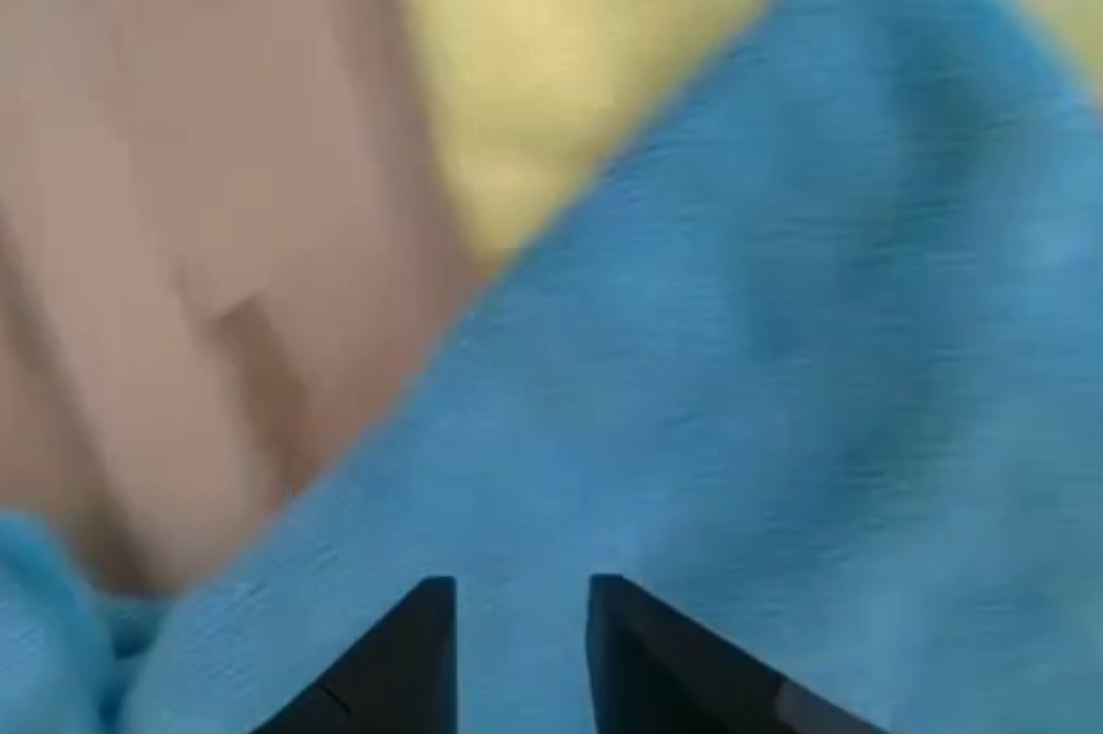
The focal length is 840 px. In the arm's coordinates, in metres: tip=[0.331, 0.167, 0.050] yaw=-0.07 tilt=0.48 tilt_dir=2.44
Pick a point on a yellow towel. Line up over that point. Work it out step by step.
Yellow towel: at (554, 73)
Spot straight below the gripper: (614, 547)
Error right in the picture ≈ -0.013 m
Error up in the picture ≈ 0.087 m
Picture right, in the arm's axes = (cos(yaw), sin(yaw)) = (cos(-0.07), sin(-0.07)) = (0.998, -0.070)
Picture up, in the arm's axes = (-sin(yaw), cos(yaw)) = (0.070, 0.998)
Move = error right × picture right + error up × picture up = -0.013 × (0.998, -0.070) + 0.087 × (0.070, 0.998) = (-0.007, 0.088) m
New position = tip + move = (0.331, 0.167) + (-0.007, 0.088) = (0.324, 0.255) m
Distance to move = √((-0.007)² + 0.088²) = 0.088 m
Lined up to begin with (within 0.02 m)? 0.088 ≥ 0.02, so no
